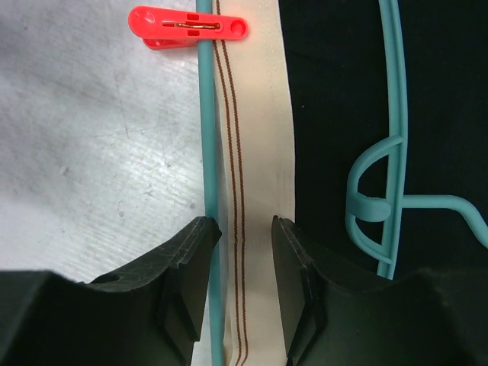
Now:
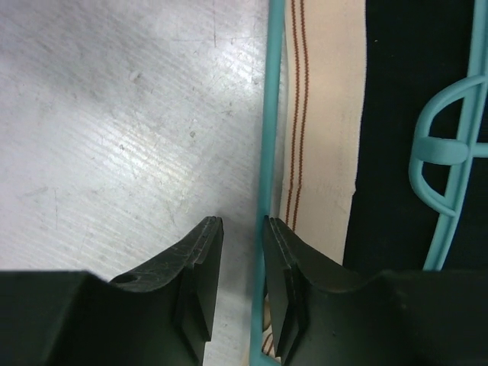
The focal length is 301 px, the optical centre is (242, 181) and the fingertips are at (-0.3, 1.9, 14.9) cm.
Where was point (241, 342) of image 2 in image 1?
out of view
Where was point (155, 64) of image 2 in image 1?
[79, 158]
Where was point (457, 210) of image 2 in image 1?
[392, 257]
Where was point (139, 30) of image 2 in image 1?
[61, 132]
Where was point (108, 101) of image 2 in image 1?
[44, 193]
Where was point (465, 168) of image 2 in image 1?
[396, 218]
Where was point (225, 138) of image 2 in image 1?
[150, 215]
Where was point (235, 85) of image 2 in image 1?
[151, 169]
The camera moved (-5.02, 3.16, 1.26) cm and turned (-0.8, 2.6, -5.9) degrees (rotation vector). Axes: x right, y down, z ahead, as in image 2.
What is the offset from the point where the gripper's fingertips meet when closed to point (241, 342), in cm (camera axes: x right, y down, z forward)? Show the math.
Match in image 1: out of view, so can't triangulate
Depth ≈ 17.4 cm
Right of the camera = (x - centre x) * depth / focal length = (241 - 242) * 17.4 / 301 = -0.1 cm
Down from the camera = (y - centre y) * depth / focal length = (342 - 181) * 17.4 / 301 = 9.3 cm
From the fingertips = (right, down, depth) - fingertips = (-0.1, 9.3, 17.4) - (-0.3, 1.9, 14.9) = (0.2, 7.4, 2.5) cm
Between the fingers? no
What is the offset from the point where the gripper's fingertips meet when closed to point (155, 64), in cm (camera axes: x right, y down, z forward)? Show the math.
Match in image 1: (79, 158)
Lens distortion: small
Corrected for the turn = (79, 158) rotated by (0.8, -2.6, 5.9) degrees = (64, 135)
Shift in x = 64 - 155 = -91 px
Pixels from centre = 64 - 242 = -178 px
Depth = (focal length * move right - pixels from centre * move ahead) / shift = (301 * (-5.02) - (-178) * 1.26) / (-91) = (-1511.02 - (-224.28)) / (-91) = -1286.74 / (-91) = 14.1 cm
Right of the camera = (x - centre x) * depth / focal length = (155 - 242) * 14.1 / 301 = -4.1 cm
Down from the camera = (y - centre y) * depth / focal length = (64 - 181) * 14.1 / 301 = -5.5 cm
From the fingertips = (right, down, depth) - fingertips = (-4.1, -5.5, 14.1) - (-0.3, 1.9, 14.9) = (-3.8, -7.4, -0.8) cm
Between the fingers? no
